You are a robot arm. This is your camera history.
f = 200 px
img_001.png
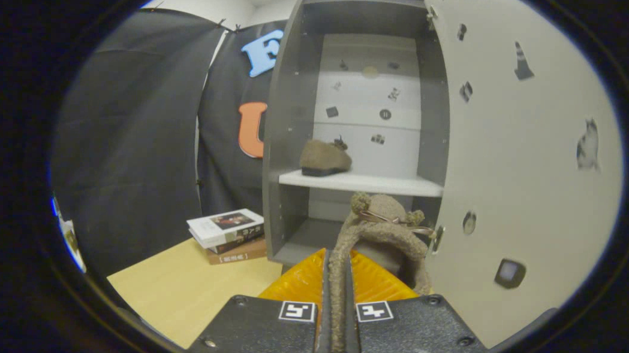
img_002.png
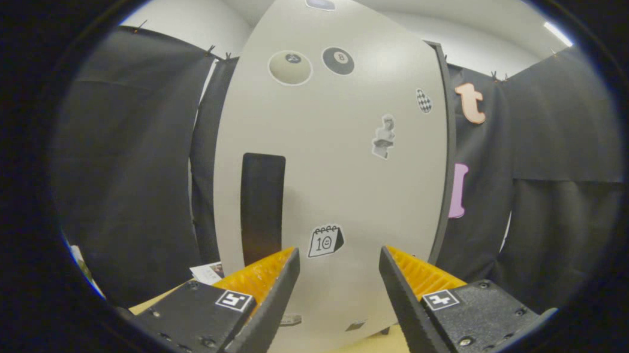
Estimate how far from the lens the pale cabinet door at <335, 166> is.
About 20.0 centimeters.
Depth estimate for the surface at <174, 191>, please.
The surface at <174, 191> sits about 86.3 centimeters away.
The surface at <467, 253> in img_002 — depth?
The camera is 76.0 centimeters from the surface at <467, 253> in img_002.
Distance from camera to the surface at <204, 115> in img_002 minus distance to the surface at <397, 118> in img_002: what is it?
73.6 centimeters farther.
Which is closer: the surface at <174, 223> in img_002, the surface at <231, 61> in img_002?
Closer: the surface at <174, 223> in img_002
